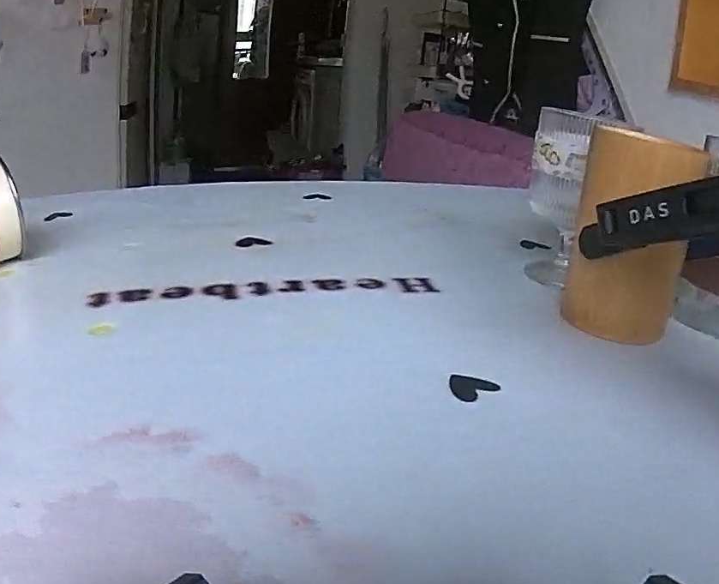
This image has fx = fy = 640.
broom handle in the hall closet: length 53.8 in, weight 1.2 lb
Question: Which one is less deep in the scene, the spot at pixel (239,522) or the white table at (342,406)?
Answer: the spot at pixel (239,522)

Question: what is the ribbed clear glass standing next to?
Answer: it's standing next to a tan wooden-looking cylinder.

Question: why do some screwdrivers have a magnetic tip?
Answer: it holds steel screws on the tip so they don't fall off while you line them up.

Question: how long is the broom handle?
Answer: 53.8 in

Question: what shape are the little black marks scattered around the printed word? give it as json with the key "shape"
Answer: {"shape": "heart"}

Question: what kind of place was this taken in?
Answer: it's indoors in a home-like room, with an open doorway at the back.

